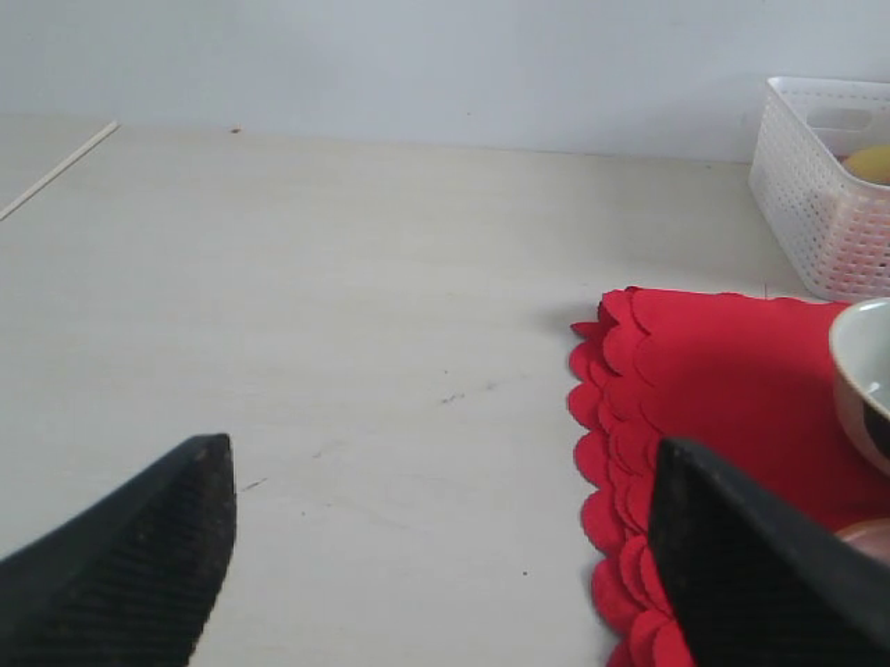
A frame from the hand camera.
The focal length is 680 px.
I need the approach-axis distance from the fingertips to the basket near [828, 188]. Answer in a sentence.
The forward distance from the fingertips along the gripper's axis to the basket near [828, 188] is 12.4 inches.
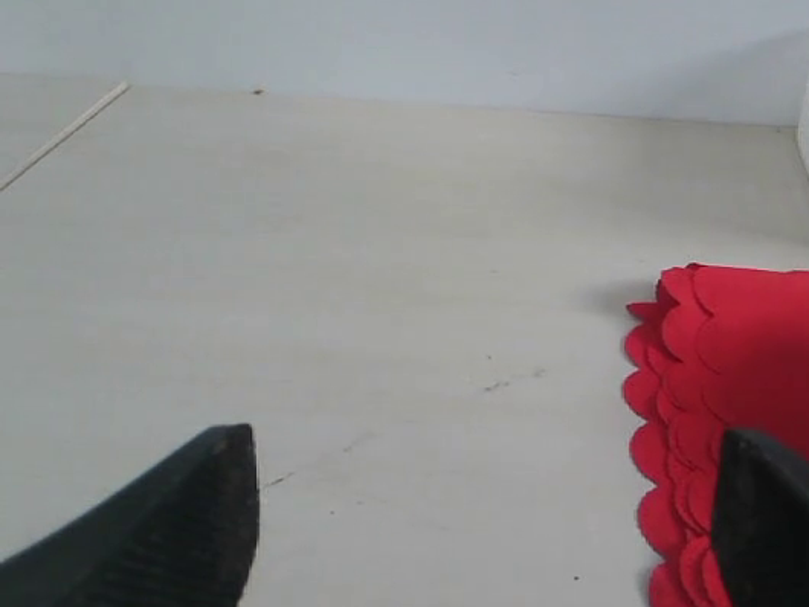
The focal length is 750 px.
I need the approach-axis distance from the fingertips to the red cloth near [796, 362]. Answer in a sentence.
The forward distance from the fingertips along the gripper's axis to the red cloth near [796, 362] is 8.3 inches.
